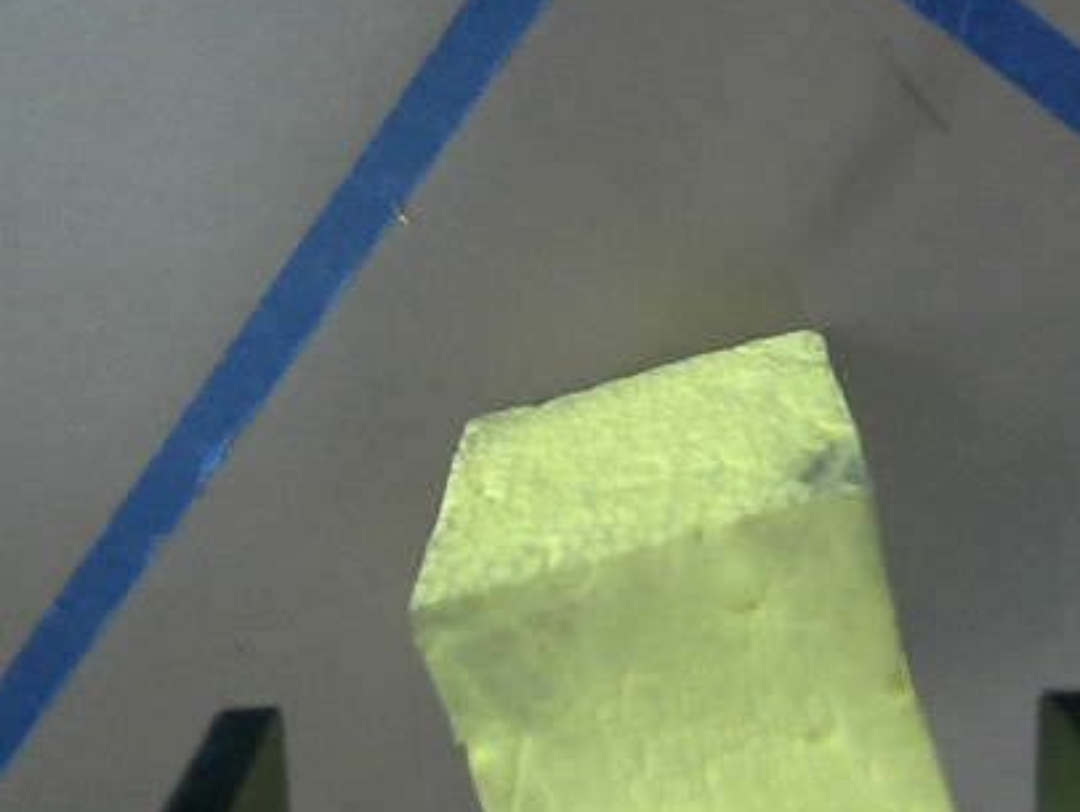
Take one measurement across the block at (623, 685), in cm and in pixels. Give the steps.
Real size ≈ 5.4 cm
Opposite edges: (455, 729), (893, 616)
Size in the image = √((893 - 455)² + (729 - 616)²) = 452 px
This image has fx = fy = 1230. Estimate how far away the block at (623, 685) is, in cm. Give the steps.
Depth = focal length · real size / size in the image = 1230 · 5.4 / 452 = 14.7 cm
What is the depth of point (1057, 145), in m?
0.187
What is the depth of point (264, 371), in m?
0.204
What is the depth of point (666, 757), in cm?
14.9
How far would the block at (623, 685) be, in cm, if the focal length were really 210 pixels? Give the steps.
Depth = focal length · real size / size in the image = 210 · 5.4 / 452 = 2.5 cm
